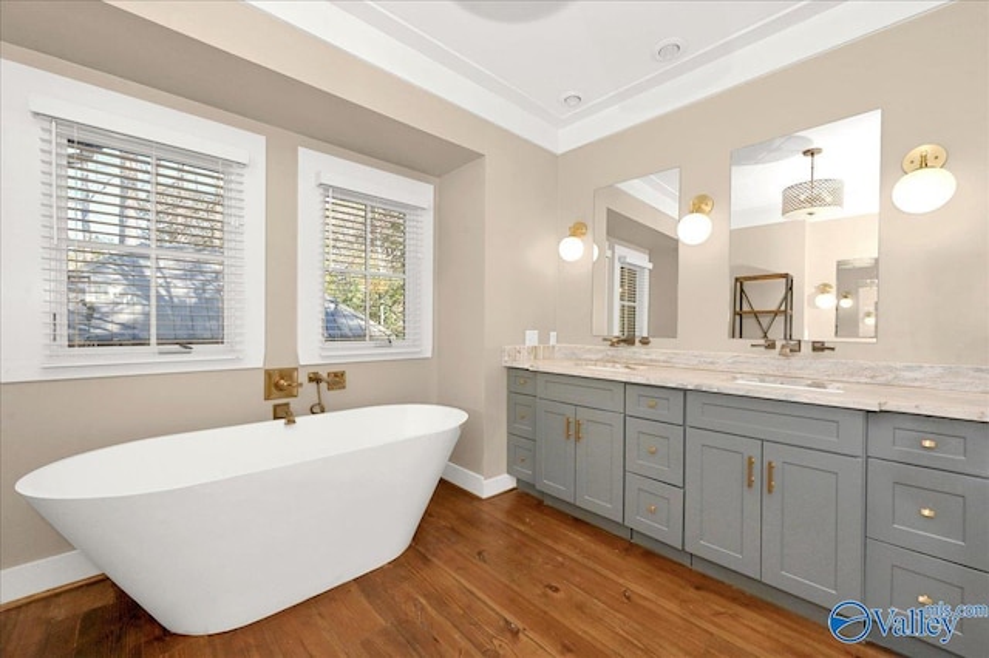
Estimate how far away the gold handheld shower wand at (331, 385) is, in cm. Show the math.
Opposite edges: (318, 371), (318, 414)
True size ≈ 27.4 cm
Size in the image = 414 − 371 = 43 px
Focal length ≈ 410 px
Depth = focal length × true size ÷ size in the image = 410 × 27.4 ÷ 43 = 261.3 cm
